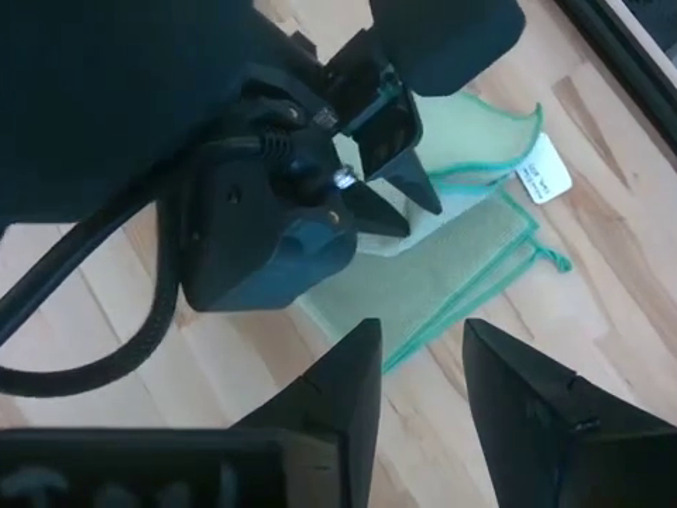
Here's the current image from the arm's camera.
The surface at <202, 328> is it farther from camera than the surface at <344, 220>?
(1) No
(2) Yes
2
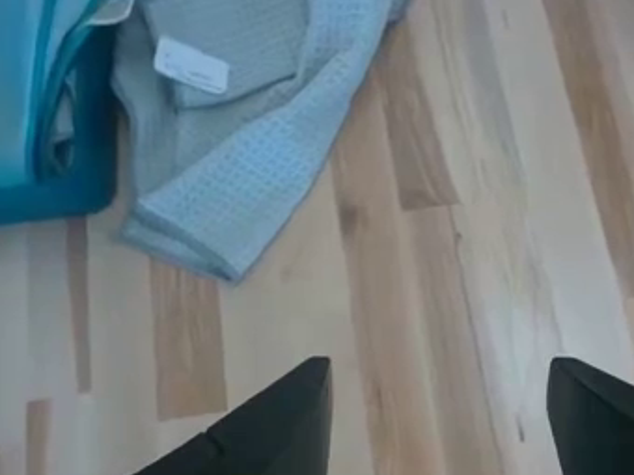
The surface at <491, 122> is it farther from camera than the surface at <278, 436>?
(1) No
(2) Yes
2
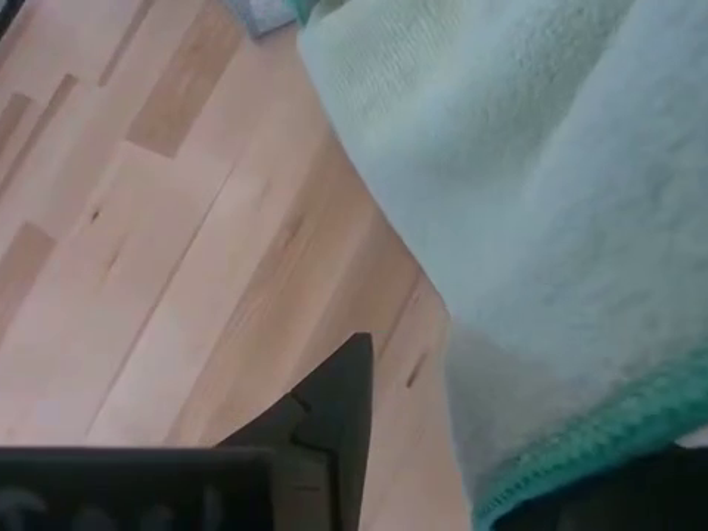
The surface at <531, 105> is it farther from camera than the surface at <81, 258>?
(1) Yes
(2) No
2
